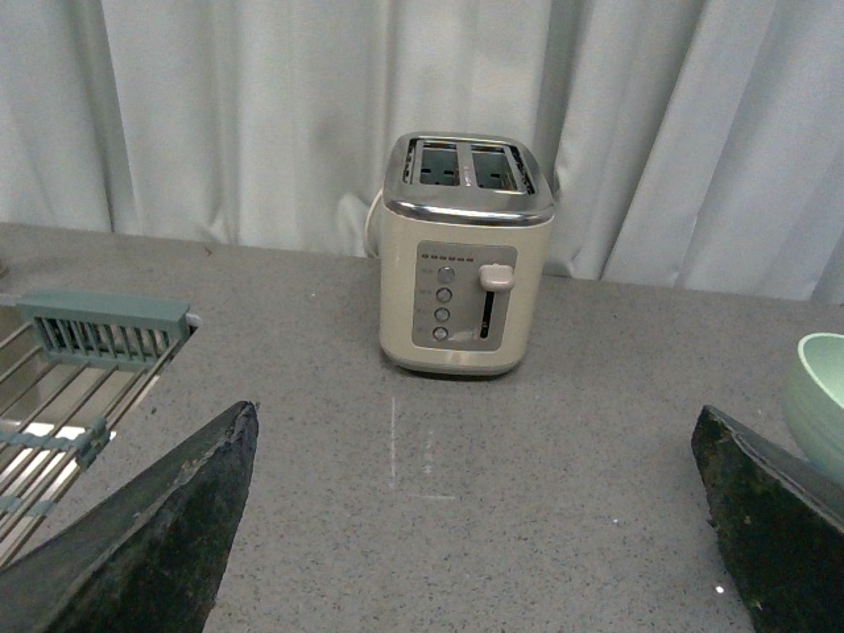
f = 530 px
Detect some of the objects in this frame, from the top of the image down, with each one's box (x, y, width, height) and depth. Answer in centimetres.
- white curtain: [0, 0, 844, 303]; 60.3 cm
- beige toaster: [378, 133, 176, 242]; 42.4 cm
- gray dish rack: [0, 290, 198, 276]; 62.7 cm
- light green bowl: [783, 332, 61, 153]; 31.2 cm

